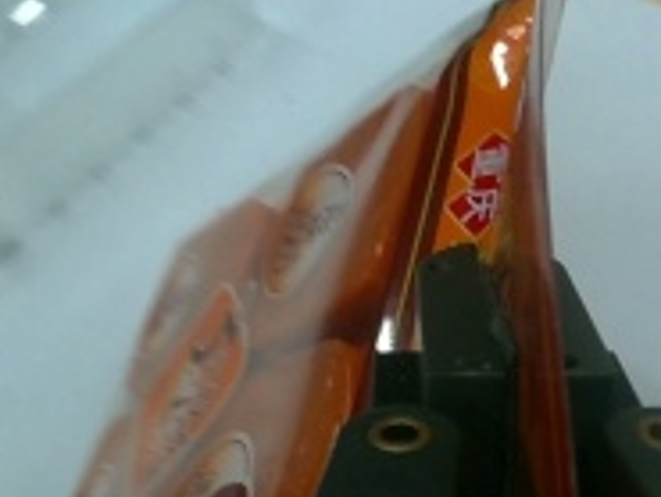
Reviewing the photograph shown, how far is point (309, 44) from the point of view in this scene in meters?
0.375

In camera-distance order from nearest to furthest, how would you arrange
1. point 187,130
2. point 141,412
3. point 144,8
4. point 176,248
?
point 141,412, point 176,248, point 187,130, point 144,8

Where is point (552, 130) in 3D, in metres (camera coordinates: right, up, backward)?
(0.092, 0.049, -0.314)

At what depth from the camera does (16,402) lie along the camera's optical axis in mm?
310

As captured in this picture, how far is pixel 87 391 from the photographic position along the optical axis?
30.5 centimetres

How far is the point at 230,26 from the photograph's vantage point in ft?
1.200

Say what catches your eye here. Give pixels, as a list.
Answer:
- orange film (544, 455)

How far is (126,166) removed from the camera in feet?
1.182

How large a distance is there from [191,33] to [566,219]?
0.181 metres

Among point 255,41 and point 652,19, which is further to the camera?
point 255,41

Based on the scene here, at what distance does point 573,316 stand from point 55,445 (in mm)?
252

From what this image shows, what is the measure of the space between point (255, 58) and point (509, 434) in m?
0.322

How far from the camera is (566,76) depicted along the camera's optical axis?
0.327 m

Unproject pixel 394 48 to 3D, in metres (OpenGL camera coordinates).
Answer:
(0.031, 0.093, -0.361)

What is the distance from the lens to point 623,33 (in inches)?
13.07

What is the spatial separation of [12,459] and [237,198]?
0.429 ft

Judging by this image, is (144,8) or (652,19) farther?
(144,8)

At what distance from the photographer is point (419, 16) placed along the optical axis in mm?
367
